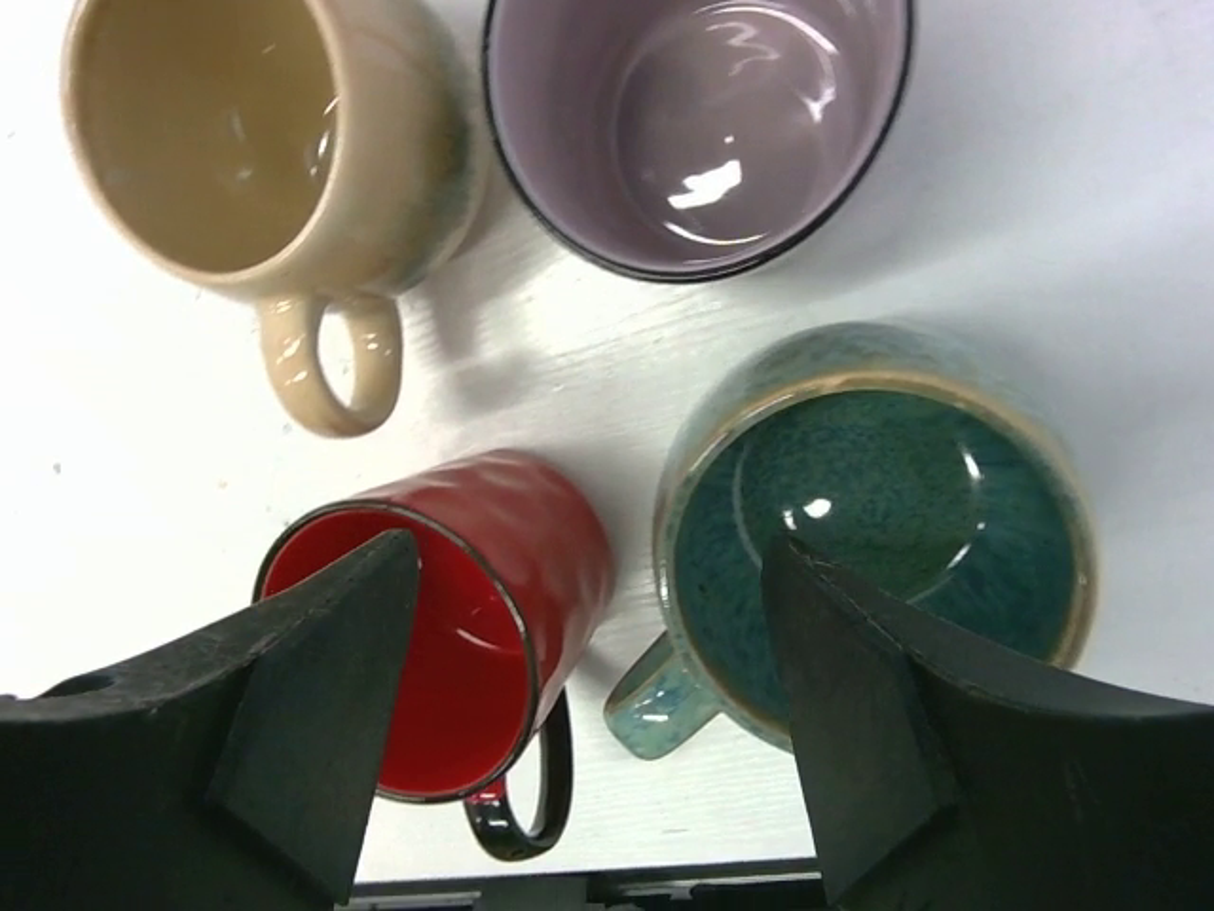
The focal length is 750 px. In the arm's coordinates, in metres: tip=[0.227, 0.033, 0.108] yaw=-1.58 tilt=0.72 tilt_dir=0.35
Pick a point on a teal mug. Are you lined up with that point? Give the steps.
Teal mug: at (881, 534)
Where the gripper would land, going straight down: (662, 472)
Offset right in the picture ≈ 0.063 m
Offset up in the picture ≈ -0.023 m
Picture right, in the arm's axes = (cos(yaw), sin(yaw)) = (cos(-1.58), sin(-1.58)) = (-0.009, -1.000)
Picture up, in the arm's axes = (-sin(yaw), cos(yaw)) = (1.000, -0.009)
Move = offset right × picture right + offset up × picture up = 0.063 × (-0.009, -1.000) + (-0.023) × (1.000, -0.009) = (-0.024, -0.063) m
Target = tip + move = (0.227, 0.033) + (-0.024, -0.063) = (0.203, -0.030) m
Distance to move = √((-0.024)² + (-0.063)²) = 0.067 m
Lined up (within 0.02 m)? 0.067 ≥ 0.02, so no
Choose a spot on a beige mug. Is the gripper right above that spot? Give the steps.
Beige mug: at (239, 124)
Where the gripper would land, going straight down: (662, 472)
Offset right in the picture ≈ -0.131 m
Offset up in the picture ≈ 0.100 m
Picture right, in the arm's axes = (cos(yaw), sin(yaw)) = (cos(-1.58), sin(-1.58)) = (-0.009, -1.000)
Picture up, in the arm's axes = (-sin(yaw), cos(yaw)) = (1.000, -0.009)
Move = offset right × picture right + offset up × picture up = -0.131 × (-0.009, -1.000) + 0.100 × (1.000, -0.009) = (0.101, 0.130) m
Target = tip + move = (0.227, 0.033) + (0.101, 0.130) = (0.328, 0.163) m
Distance to move = √(0.101² + 0.130²) = 0.165 m
Lined up (within 0.02 m)? 0.165 ≥ 0.02, so no
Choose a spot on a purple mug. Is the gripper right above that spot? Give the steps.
Purple mug: at (698, 124)
Where the gripper would land, going straight down: (662, 472)
Offset right in the picture ≈ 0.002 m
Offset up in the picture ≈ 0.100 m
Picture right, in the arm's axes = (cos(yaw), sin(yaw)) = (cos(-1.58), sin(-1.58)) = (-0.009, -1.000)
Picture up, in the arm's axes = (-sin(yaw), cos(yaw)) = (1.000, -0.009)
Move = offset right × picture right + offset up × picture up = 0.002 × (-0.009, -1.000) + 0.100 × (1.000, -0.009) = (0.100, -0.003) m
Target = tip + move = (0.227, 0.033) + (0.100, -0.003) = (0.327, 0.030) m
Distance to move = √(0.100² + (-0.003)²) = 0.100 m
Lined up (within 0.02 m)? 0.100 ≥ 0.02, so no
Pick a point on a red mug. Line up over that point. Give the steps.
Red mug: at (435, 627)
Where the gripper would land, going straight down: (662, 472)
Offset right in the picture ≈ -0.091 m
Offset up in the picture ≈ -0.073 m
Picture right, in the arm's axes = (cos(yaw), sin(yaw)) = (cos(-1.58), sin(-1.58)) = (-0.009, -1.000)
Picture up, in the arm's axes = (-sin(yaw), cos(yaw)) = (1.000, -0.009)
Move = offset right × picture right + offset up × picture up = -0.091 × (-0.009, -1.000) + (-0.073) × (1.000, -0.009) = (-0.072, 0.092) m
Target = tip + move = (0.227, 0.033) + (-0.072, 0.092) = (0.155, 0.125) m
Distance to move = √((-0.072)² + 0.092²) = 0.117 m
Lined up to begin with (within 0.02 m)? 0.117 ≥ 0.02, so no
